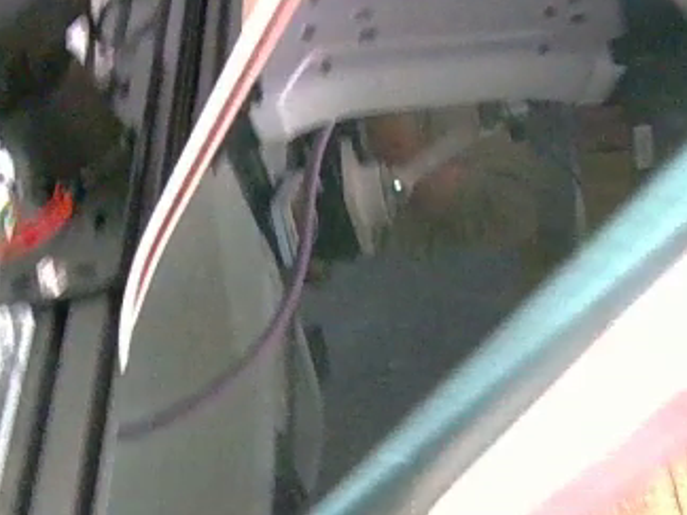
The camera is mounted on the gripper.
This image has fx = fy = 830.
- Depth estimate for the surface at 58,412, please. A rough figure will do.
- ~39 centimeters
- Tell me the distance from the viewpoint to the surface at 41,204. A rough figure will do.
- ~47 centimeters
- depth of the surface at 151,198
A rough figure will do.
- ~46 centimeters
